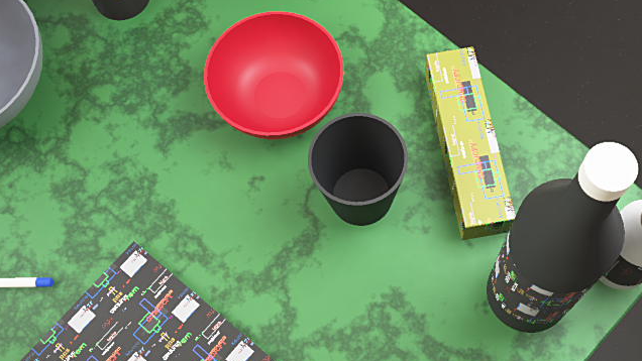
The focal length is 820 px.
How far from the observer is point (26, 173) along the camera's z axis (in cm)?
82.4

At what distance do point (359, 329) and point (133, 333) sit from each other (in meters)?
0.203

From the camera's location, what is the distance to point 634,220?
64.6cm

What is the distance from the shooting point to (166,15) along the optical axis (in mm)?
879

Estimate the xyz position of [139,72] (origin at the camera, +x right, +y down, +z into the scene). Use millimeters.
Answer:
(-184, -111, 856)

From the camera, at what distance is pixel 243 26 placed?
81.3 cm

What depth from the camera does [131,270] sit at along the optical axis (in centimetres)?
76.9

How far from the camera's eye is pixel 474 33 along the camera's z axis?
1.904 metres

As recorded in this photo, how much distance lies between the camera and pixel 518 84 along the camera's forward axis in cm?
184.9

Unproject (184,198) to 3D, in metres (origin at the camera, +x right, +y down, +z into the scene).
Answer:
(-0.131, 0.017, 0.802)

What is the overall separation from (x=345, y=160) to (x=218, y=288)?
168mm

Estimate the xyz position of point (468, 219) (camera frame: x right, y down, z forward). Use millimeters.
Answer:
(132, 35, 730)

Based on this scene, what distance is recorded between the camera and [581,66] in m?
1.853

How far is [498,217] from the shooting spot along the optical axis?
0.728 metres

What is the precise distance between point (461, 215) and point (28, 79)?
0.421 meters
